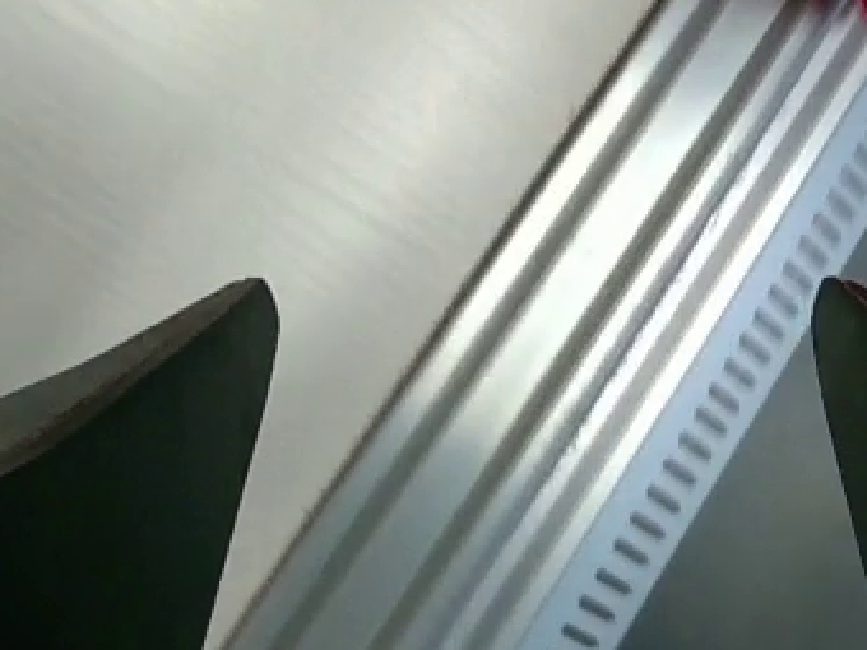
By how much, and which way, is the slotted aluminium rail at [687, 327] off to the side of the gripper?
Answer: Right 5.0 centimeters
